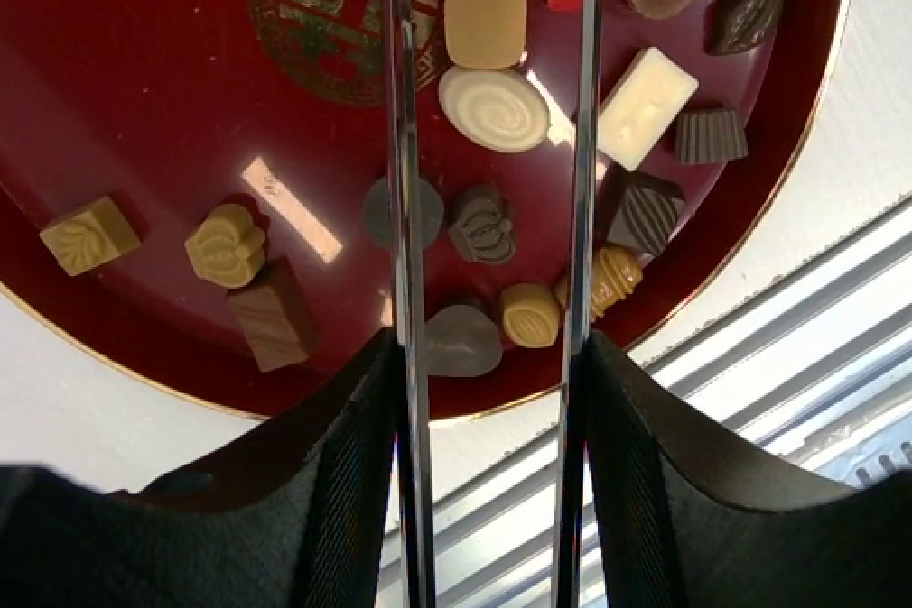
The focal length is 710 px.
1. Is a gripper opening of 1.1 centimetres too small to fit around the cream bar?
yep
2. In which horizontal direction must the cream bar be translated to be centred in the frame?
left
